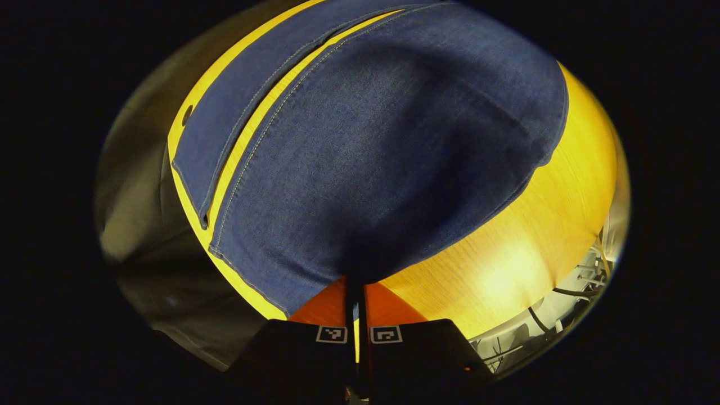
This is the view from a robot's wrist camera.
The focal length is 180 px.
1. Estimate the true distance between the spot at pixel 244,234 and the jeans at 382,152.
152 millimeters.
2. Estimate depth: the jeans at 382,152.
108 millimeters.
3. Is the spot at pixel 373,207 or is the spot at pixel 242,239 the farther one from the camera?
The spot at pixel 242,239.
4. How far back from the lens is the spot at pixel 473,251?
112 millimeters.
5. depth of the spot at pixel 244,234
150 millimeters.
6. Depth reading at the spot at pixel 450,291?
123 millimeters.
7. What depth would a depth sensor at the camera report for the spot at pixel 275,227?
138 millimeters.
